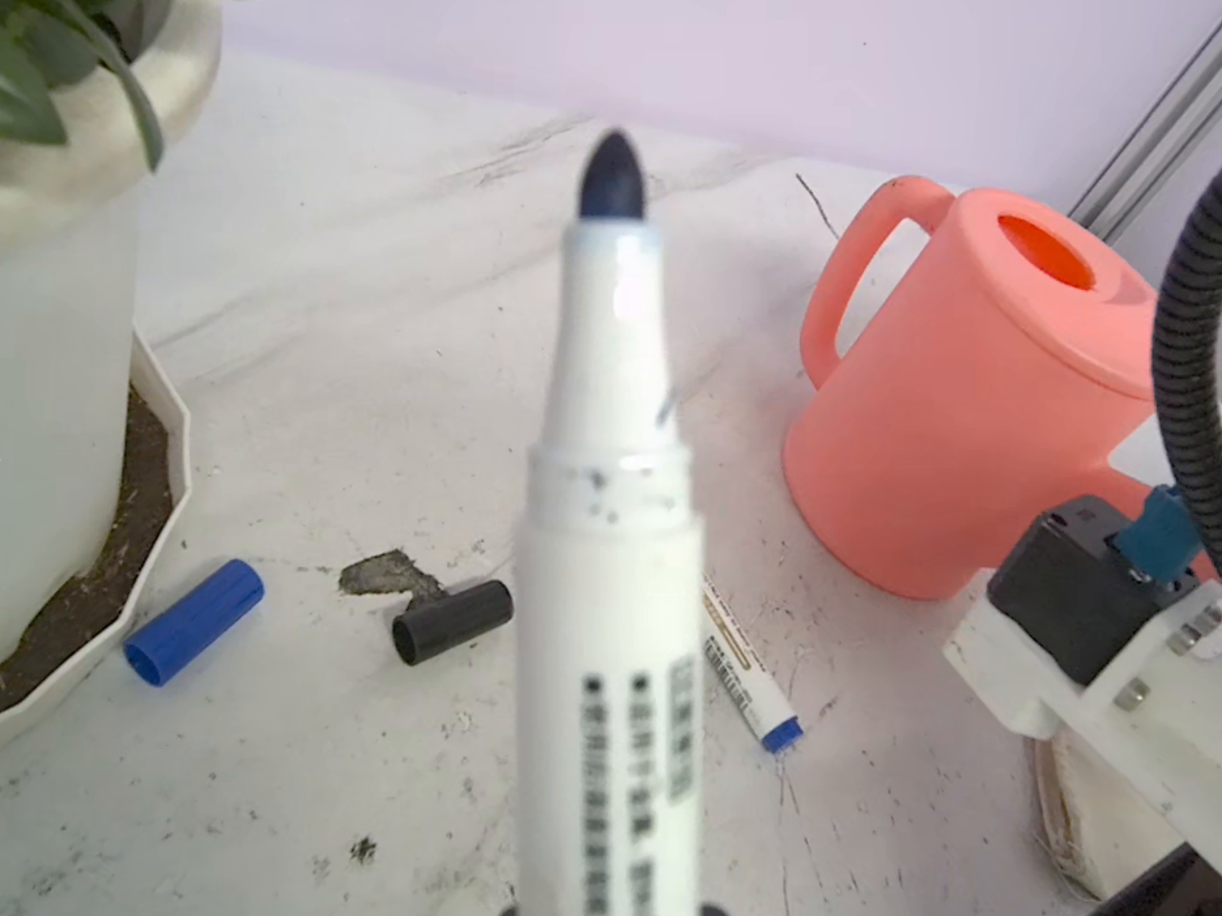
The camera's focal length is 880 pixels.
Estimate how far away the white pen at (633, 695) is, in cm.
5.8
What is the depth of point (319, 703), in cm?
23.5
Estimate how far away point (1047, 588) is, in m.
0.200
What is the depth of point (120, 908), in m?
0.192
